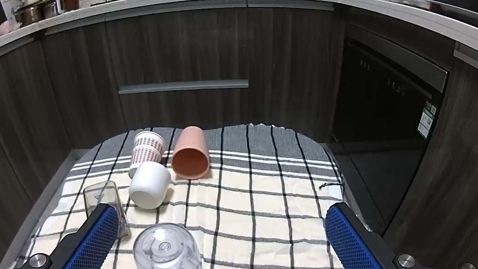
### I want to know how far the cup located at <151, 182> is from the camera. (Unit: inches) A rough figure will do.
The camera is 17 inches from the cup located at <151, 182>.

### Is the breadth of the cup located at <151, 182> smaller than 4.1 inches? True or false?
true

